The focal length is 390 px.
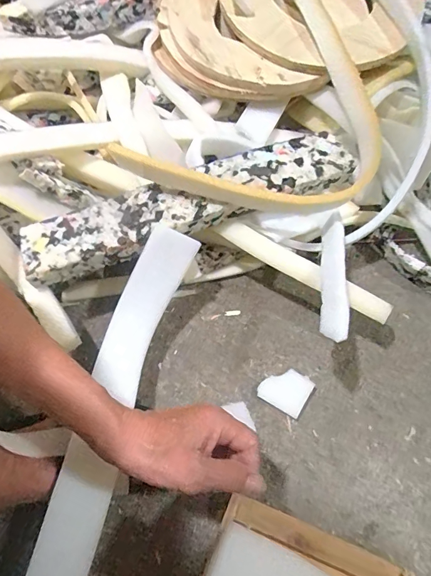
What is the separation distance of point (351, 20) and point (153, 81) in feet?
1.017

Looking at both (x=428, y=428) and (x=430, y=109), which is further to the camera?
(x=430, y=109)

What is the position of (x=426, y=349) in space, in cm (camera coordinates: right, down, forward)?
(27.3, 8.0, 51.1)

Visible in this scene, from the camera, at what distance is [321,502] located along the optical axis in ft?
1.415

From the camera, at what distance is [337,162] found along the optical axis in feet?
1.687

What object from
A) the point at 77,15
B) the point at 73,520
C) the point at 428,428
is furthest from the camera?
the point at 77,15

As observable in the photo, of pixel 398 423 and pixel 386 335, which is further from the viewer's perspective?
pixel 386 335

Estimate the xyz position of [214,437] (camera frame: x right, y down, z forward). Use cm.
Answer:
(-0.1, 12.0, 31.9)

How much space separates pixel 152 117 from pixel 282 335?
351mm

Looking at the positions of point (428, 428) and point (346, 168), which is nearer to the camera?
point (428, 428)

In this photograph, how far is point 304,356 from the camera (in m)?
0.513

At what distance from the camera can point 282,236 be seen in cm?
51.5

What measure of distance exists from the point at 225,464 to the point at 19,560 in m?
0.286

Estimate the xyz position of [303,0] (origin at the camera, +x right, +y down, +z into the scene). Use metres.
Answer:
(0.131, -0.428, 0.588)

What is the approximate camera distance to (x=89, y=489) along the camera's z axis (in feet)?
1.262

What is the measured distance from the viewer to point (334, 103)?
0.561 m

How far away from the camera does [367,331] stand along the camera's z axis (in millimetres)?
522

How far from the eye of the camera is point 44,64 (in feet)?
1.956

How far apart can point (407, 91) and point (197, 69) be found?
313 millimetres

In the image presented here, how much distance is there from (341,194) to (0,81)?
1.688ft

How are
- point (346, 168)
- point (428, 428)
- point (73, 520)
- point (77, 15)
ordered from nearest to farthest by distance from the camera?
point (73, 520) → point (428, 428) → point (346, 168) → point (77, 15)

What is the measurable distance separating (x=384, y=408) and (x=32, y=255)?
0.464m

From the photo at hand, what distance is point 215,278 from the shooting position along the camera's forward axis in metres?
0.572
